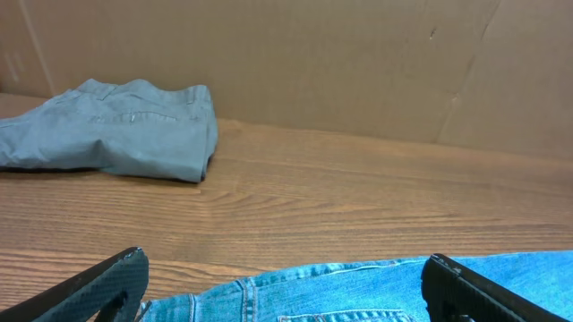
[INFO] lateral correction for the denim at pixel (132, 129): left
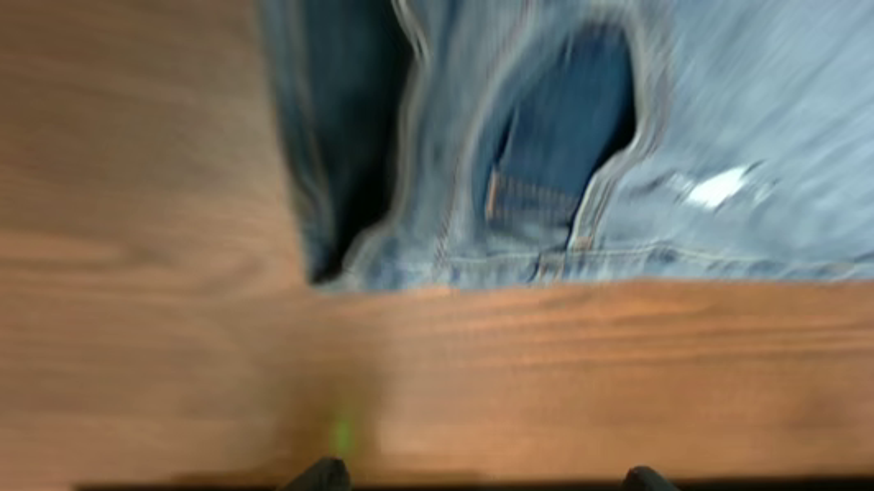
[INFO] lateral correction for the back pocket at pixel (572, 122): right
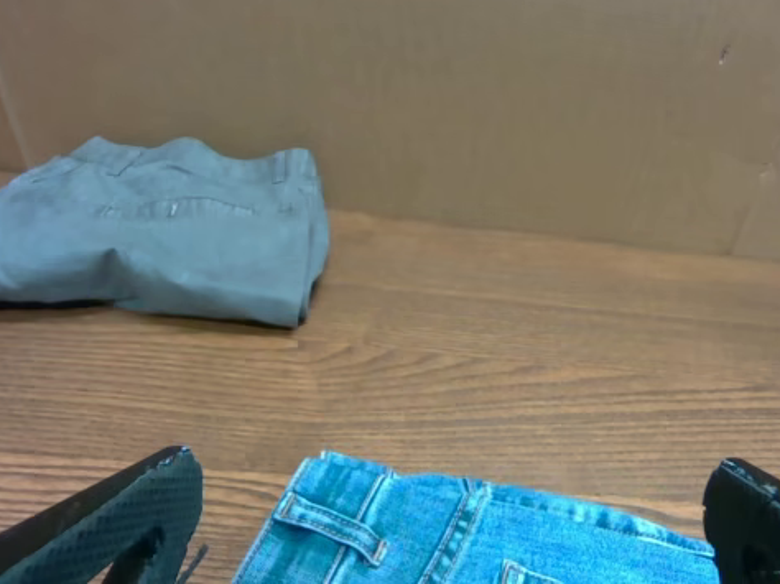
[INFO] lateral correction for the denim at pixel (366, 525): left
